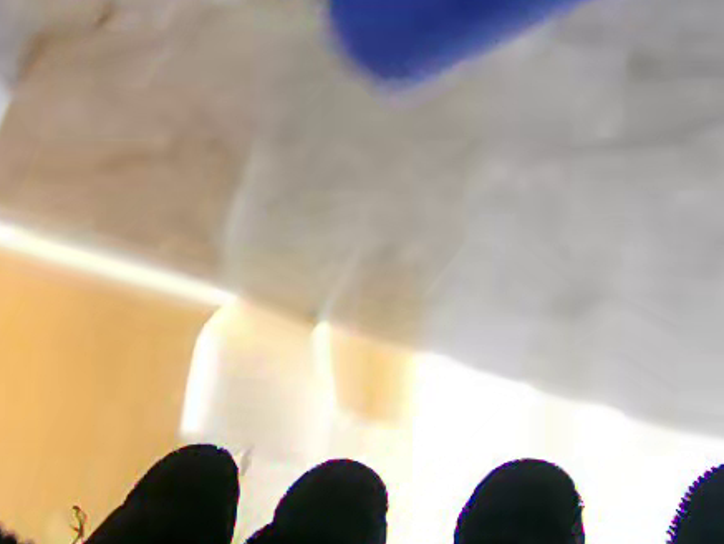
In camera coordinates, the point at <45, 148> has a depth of 310 mm.
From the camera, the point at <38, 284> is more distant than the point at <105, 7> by 218 mm.
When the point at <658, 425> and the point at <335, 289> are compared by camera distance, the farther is the point at <658, 425>.
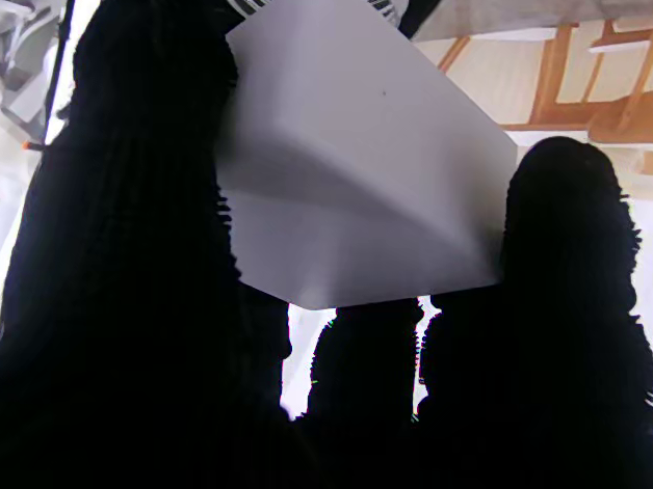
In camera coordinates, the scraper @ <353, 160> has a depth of 83 mm.
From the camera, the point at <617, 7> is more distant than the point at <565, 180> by 375 mm.
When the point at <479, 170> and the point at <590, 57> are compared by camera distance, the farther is the point at <590, 57>.
